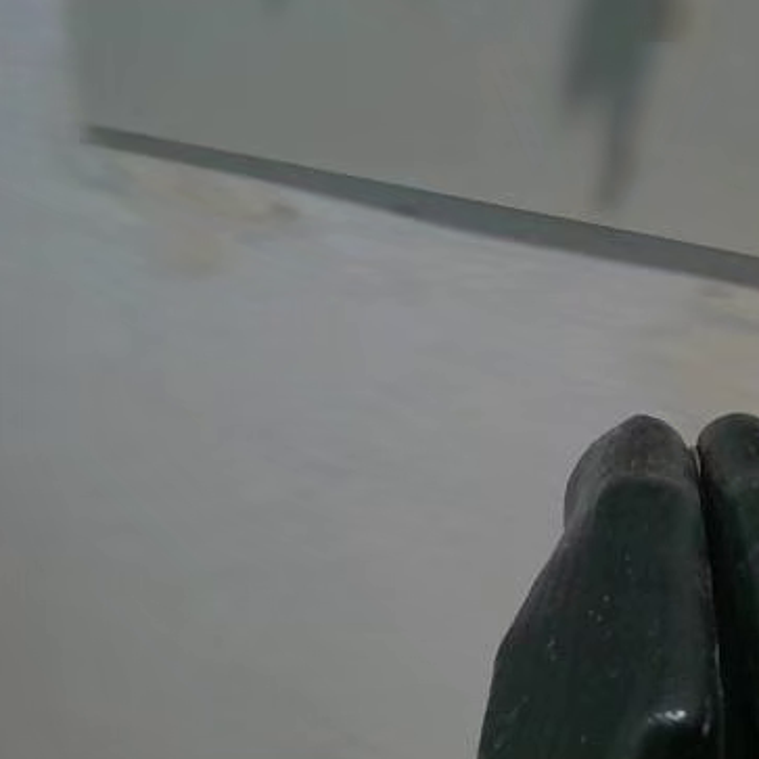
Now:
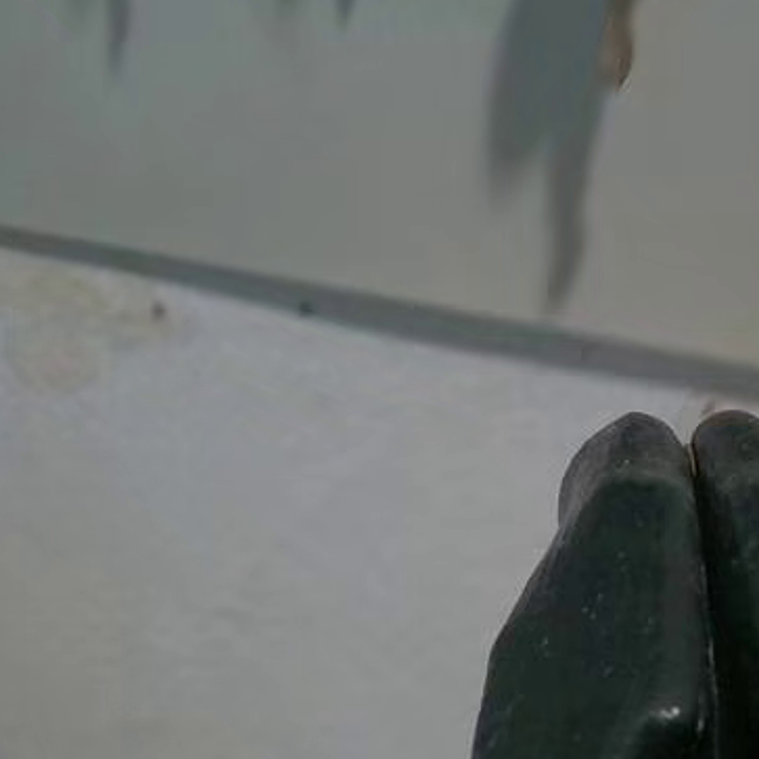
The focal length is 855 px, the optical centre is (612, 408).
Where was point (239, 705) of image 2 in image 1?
[319, 549]
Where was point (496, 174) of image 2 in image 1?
[568, 107]
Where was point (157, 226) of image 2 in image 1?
[291, 142]
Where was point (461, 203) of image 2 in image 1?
[539, 128]
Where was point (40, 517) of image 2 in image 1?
[161, 387]
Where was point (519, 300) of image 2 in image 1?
[576, 202]
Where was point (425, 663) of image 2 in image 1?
[480, 507]
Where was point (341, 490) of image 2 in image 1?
[423, 360]
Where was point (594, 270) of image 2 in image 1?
[638, 182]
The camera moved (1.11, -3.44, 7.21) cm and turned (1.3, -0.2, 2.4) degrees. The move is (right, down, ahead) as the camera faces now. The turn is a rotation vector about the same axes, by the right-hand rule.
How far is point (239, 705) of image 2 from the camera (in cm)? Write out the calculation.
Same point in image 1: (319, 549)
Lens distortion: small
Without the rotation = (319, 549) rotated by (-1.3, 0.2, -2.4) degrees = (328, 581)
Disparity in y = 581 - 705 = -124 px
Pixels from centre = 581 - 408 = 173 px
Depth = (focal length * move down - pixels from centre * move ahead) / disparity = (855 * (-3.44) - 173 * 7.21) / (-124) = (-2941.2 - 1247.33) / (-124) = -4188.53 / (-124) = 33.8 cm
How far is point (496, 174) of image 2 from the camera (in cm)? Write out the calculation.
Same point in image 1: (568, 107)
Lens distortion: small
Without the rotation = (568, 107) rotated by (-1.3, 0.2, -2.4) degrees = (559, 131)
Disparity in x = 559 - 496 = 63 px
Pixels from centre = 559 - 612 = -53 px
Depth = (focal length * move right - pixels from centre * move ahead) / disparity = (855 * 1.11 - (-53) * 7.21) / 63 = (949.05 - (-382.13)) / 63 = 1331.18 / 63 = 21.1 cm
